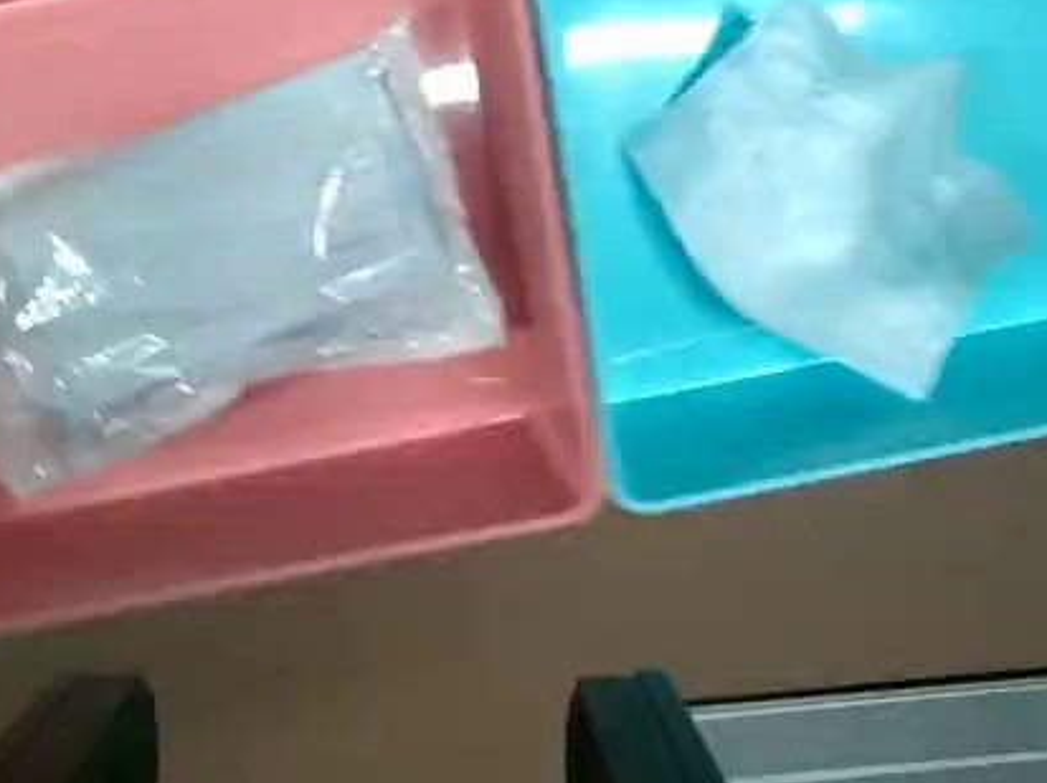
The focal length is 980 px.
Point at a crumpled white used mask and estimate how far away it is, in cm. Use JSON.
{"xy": [825, 214], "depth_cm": 40.3}
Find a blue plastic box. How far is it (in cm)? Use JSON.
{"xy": [825, 416], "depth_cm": 39.9}
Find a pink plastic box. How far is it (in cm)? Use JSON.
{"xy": [117, 568], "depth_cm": 38.4}
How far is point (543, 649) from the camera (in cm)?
46.9
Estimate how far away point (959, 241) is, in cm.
40.4
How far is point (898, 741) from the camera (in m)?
0.491
